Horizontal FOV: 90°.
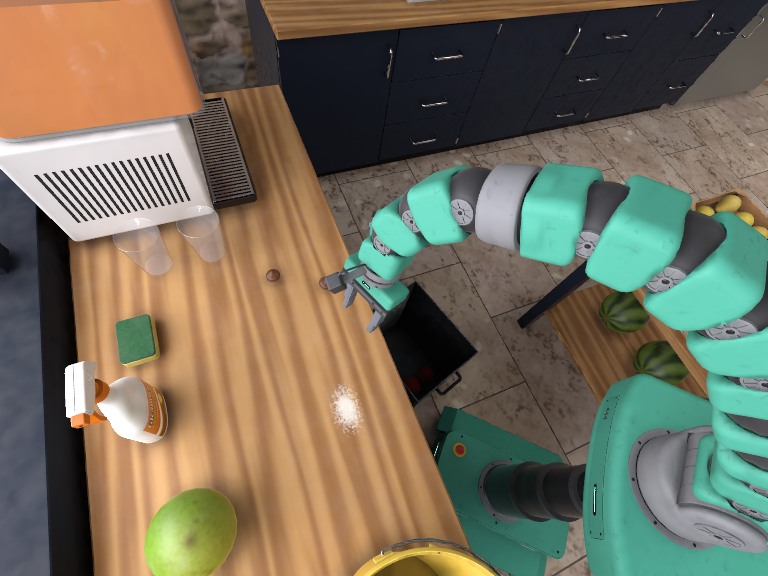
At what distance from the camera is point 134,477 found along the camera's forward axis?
70.9 centimetres

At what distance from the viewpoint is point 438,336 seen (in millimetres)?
1604

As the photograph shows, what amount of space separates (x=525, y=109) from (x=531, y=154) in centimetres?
34.8

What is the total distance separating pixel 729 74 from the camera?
289.9 centimetres

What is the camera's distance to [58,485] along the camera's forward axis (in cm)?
65.4

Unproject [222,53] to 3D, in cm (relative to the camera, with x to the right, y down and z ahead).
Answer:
(-84.1, -122.1, 201.9)

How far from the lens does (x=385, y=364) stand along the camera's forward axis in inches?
34.25

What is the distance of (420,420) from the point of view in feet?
5.523

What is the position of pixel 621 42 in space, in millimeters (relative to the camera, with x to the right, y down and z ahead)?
(1293, -1337, 2110)

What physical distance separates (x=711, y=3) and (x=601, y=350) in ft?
6.708

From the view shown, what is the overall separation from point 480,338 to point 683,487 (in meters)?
1.303

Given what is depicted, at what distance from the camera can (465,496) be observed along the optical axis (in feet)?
4.444

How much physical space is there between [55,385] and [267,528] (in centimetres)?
47.9

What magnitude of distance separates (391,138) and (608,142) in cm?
168.4

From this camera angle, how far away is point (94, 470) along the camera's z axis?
70.6 centimetres

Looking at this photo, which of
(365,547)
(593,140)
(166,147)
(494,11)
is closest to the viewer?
(365,547)

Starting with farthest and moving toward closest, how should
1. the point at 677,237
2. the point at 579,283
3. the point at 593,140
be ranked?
the point at 593,140 > the point at 579,283 > the point at 677,237

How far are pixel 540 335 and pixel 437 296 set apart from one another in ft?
1.813

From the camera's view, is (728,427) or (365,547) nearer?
(728,427)

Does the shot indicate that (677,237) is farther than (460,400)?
No

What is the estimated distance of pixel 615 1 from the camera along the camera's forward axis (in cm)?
182.3

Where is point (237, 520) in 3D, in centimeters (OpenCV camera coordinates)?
(-26.5, 42.0, 70.1)

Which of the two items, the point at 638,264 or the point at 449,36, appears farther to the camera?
the point at 449,36
